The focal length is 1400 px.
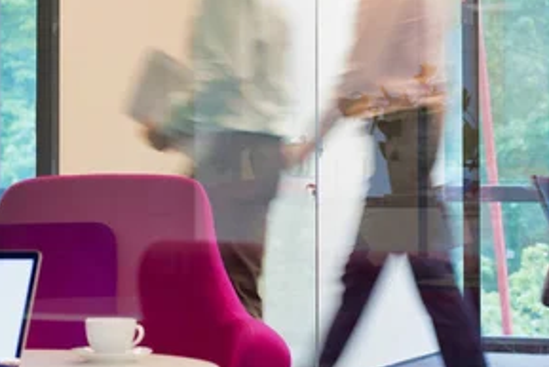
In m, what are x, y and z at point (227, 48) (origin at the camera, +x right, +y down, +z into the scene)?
(-0.11, -0.32, 3.34)

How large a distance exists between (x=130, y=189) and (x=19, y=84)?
1.07 feet

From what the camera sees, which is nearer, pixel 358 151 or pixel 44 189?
pixel 44 189

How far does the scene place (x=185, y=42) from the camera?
3.43 m

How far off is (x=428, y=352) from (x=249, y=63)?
32.5 inches

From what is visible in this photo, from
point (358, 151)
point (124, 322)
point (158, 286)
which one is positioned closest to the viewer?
point (124, 322)

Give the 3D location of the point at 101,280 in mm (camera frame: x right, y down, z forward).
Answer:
(-326, 183, 2638)

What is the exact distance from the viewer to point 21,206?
2.49 m

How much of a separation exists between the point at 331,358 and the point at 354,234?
0.31m

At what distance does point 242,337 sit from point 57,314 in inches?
27.1

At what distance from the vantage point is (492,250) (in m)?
3.39

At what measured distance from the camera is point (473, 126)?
3398 millimetres

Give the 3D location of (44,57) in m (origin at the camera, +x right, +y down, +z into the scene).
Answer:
(-0.60, -0.33, 3.68)

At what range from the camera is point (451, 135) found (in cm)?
338

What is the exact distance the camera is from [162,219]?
3.04 m

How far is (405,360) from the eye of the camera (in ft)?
11.1

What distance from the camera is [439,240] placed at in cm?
342

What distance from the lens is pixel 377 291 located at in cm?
346

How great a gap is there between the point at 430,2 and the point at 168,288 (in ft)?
3.29

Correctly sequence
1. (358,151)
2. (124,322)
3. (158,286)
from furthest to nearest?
(358,151) > (158,286) > (124,322)

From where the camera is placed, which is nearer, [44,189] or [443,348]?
[44,189]

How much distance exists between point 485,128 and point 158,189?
83 centimetres

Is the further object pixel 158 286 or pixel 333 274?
pixel 333 274
